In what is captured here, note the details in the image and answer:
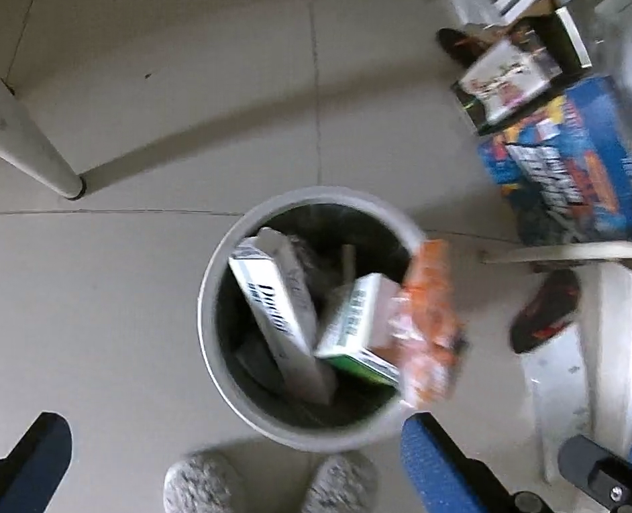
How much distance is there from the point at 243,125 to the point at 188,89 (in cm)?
11.9

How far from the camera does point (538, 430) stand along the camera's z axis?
0.71 m

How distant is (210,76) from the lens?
2.134 feet

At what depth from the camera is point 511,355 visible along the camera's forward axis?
711 mm

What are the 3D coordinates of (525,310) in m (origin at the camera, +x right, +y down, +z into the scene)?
(0.419, 0.093, 0.728)

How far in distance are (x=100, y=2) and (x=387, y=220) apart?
2.371ft

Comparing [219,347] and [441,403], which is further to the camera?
[441,403]

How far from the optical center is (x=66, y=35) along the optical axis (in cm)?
60.3

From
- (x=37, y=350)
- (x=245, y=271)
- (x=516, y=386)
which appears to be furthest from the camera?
(x=516, y=386)

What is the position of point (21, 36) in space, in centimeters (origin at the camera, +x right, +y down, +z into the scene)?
(-55.8, -47.5, 58.1)

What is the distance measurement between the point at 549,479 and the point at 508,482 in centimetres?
11.6

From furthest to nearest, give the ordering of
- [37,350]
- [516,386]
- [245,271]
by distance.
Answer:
[516,386] → [37,350] → [245,271]

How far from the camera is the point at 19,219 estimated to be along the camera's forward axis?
1.764 ft

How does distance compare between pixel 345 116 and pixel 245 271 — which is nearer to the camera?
pixel 245 271

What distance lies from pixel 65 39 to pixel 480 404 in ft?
3.43

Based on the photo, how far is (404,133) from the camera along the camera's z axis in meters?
0.72

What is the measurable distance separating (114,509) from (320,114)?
75.2 centimetres

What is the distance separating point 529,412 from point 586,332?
0.24 m

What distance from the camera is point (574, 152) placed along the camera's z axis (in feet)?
1.76

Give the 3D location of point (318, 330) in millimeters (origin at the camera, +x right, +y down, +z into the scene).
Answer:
(3, 71, 390)

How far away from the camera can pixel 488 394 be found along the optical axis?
2.259 feet

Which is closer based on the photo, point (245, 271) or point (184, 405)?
point (245, 271)

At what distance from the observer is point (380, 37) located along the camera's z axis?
2.453 ft
